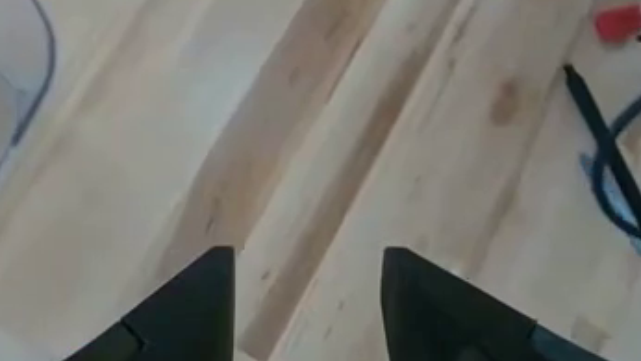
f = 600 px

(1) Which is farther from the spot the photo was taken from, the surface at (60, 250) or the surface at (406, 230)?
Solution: That's the surface at (406, 230).
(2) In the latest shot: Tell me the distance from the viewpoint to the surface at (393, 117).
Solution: About 378 mm from the camera.
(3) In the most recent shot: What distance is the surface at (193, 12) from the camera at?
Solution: It's 329 mm away.
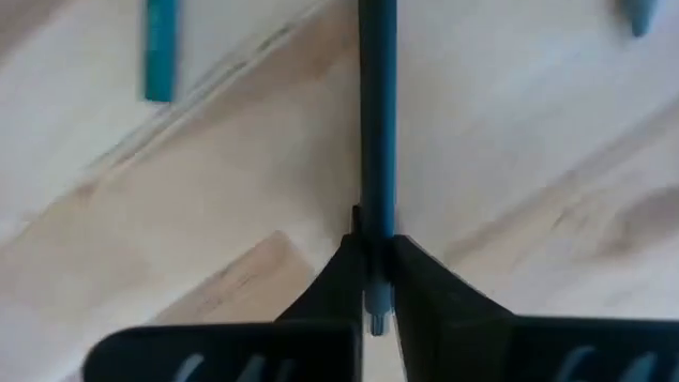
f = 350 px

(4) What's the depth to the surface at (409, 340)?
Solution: Looks like 78 mm.
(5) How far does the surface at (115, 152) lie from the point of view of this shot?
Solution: 109 mm, roughly.
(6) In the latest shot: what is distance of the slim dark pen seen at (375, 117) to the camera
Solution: I'd estimate 99 mm.
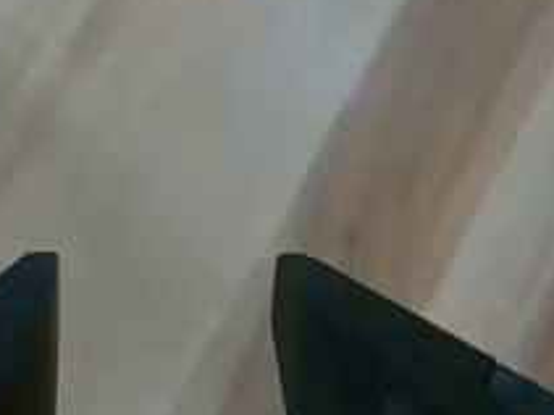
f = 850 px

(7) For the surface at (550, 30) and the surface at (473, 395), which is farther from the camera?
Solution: The surface at (550, 30), by depth.
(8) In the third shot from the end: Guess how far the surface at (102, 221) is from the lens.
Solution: Close to 299 mm.
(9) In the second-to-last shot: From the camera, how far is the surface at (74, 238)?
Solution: Estimated at 117 mm.
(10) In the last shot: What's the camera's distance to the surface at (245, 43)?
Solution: Depth: 228 mm.
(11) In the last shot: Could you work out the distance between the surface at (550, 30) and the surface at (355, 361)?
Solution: Close to 186 mm.
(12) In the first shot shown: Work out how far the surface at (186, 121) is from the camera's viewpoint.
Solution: 323 mm or so.
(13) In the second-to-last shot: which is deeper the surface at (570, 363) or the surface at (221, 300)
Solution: The surface at (221, 300) is farther.
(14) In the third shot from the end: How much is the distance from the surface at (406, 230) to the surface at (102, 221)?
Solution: Best guess: 180 mm.
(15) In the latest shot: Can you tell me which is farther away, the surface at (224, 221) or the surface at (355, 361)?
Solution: Farther: the surface at (224, 221)
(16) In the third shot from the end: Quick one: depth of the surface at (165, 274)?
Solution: Estimated at 311 mm.
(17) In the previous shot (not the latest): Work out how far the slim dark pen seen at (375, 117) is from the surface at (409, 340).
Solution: roughly 60 mm
